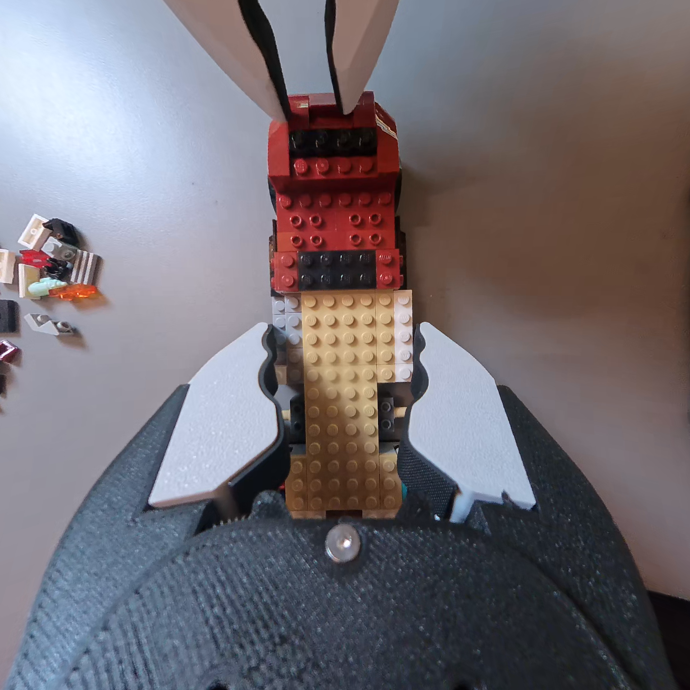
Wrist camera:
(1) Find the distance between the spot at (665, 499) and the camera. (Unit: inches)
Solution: ~5.8 in
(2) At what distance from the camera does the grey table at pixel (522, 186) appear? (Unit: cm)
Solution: ~14.3 cm
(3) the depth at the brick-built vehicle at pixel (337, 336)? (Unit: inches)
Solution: ~5.0 in
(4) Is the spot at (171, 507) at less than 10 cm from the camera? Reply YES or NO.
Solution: YES
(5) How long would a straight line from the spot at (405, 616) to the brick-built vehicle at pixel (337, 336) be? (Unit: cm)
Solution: ~9.6 cm
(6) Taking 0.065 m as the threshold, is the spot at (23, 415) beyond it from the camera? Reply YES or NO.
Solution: YES
